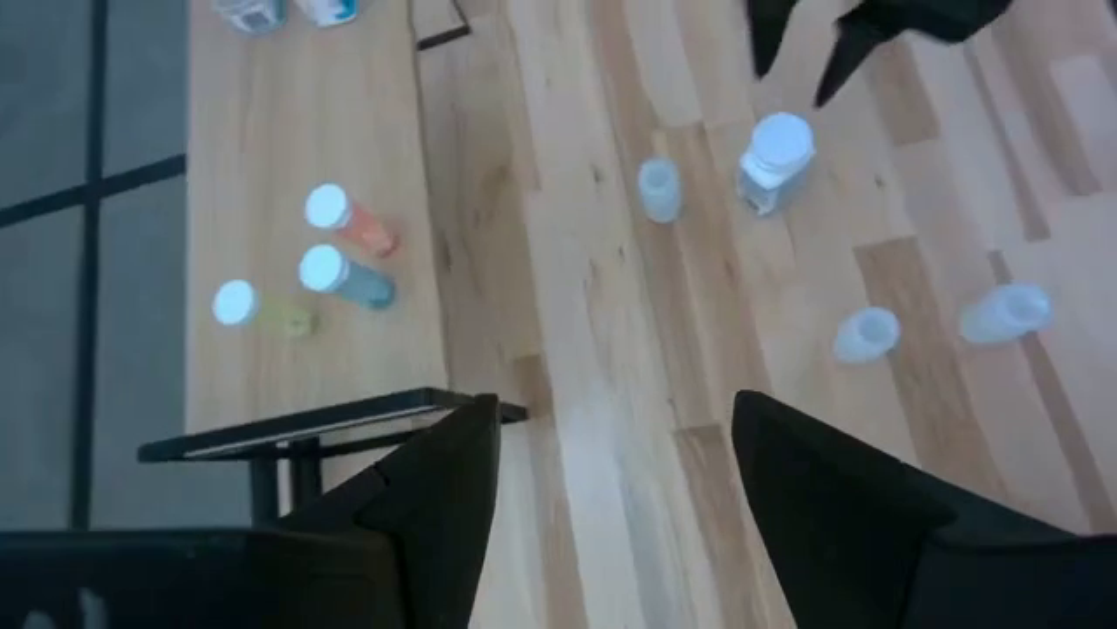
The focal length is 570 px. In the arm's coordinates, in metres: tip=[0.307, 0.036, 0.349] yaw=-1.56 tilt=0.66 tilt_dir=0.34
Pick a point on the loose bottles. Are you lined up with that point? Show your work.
Loose bottles: pixel (660, 193)
Spot straight below the gripper: (691, 462)
Error right in the picture ≈ -0.009 m
Error up in the picture ≈ 0.201 m
Picture right, in the arm's axes = (cos(yaw), sin(yaw)) = (cos(-1.56), sin(-1.56)) = (0.011, -1.000)
Picture up, in the arm's axes = (-sin(yaw), cos(yaw)) = (1.000, 0.011)
Move = error right × picture right + error up × picture up = -0.009 × (0.011, -1.000) + 0.201 × (1.000, 0.011) = (0.201, 0.011) m
Goal = tip + move = (0.307, 0.036) + (0.201, 0.011) = (0.508, 0.047) m
Distance to move = √(0.201² + 0.011²) = 0.201 m
Lined up (within 0.02 m)? 0.201 ≥ 0.02, so no
